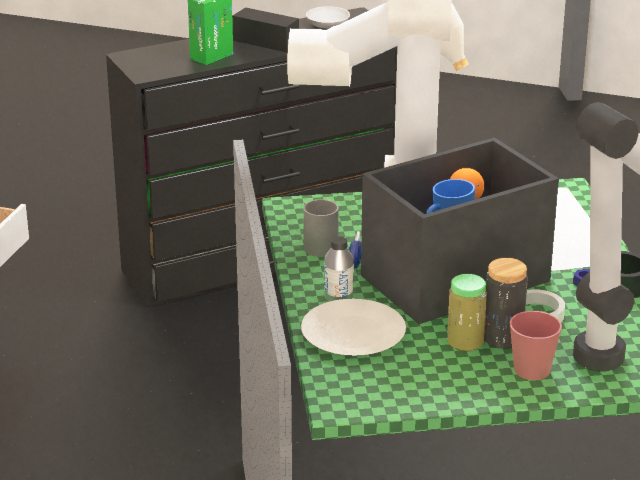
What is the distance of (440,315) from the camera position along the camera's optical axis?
290.2 cm

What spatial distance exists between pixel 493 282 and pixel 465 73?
2.897 meters

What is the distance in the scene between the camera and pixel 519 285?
9.026ft

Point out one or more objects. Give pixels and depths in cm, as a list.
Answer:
- jar (504, 299): 275.9 cm
- screwdriver (356, 250): 306.9 cm

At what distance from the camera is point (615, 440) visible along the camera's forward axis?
12.205 feet

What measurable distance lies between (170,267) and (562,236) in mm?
1354

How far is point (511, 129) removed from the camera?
5188 millimetres

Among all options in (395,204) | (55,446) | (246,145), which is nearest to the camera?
(395,204)

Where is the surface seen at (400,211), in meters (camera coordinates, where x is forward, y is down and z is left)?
(2.837, -0.051, -0.144)

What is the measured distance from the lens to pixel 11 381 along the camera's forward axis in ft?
12.894

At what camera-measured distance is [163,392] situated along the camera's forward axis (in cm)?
388.9

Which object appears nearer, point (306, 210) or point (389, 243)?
point (389, 243)

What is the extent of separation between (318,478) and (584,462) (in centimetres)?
61.5

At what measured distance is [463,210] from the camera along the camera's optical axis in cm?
281.7

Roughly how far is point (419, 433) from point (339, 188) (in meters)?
0.854

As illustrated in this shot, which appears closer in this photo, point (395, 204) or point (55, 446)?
point (395, 204)

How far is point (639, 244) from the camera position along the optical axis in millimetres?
4528

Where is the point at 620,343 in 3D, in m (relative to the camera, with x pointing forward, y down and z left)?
(2.768, 0.181, -0.525)
